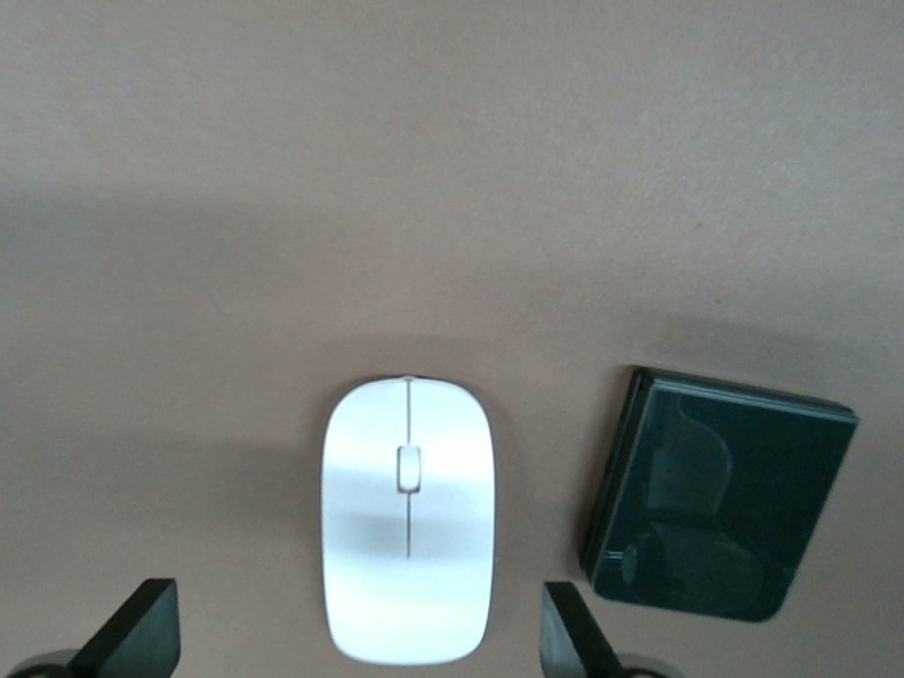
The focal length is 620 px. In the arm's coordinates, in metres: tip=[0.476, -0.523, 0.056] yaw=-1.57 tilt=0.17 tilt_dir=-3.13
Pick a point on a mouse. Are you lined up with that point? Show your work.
Mouse: at (407, 520)
Spot straight below the gripper: (366, 545)
Gap right in the image ≈ 0.014 m
Gap up in the image ≈ 0.008 m
Image right, in the arm's axes = (cos(yaw), sin(yaw)) = (cos(-1.57), sin(-1.57)) = (0.001, -1.000)
Image up, in the arm's axes = (-sin(yaw), cos(yaw)) = (1.000, 0.001)
Move = gap right × image right + gap up × image up = 0.014 × (0.001, -1.000) + 0.008 × (1.000, 0.001) = (0.008, -0.014) m
Target = tip + move = (0.476, -0.523) + (0.008, -0.014) = (0.484, -0.537) m
Length of the move = √(0.008² + (-0.014)²) = 0.016 m
Lined up (within 0.02 m)? 0.016 < 0.02, so yes
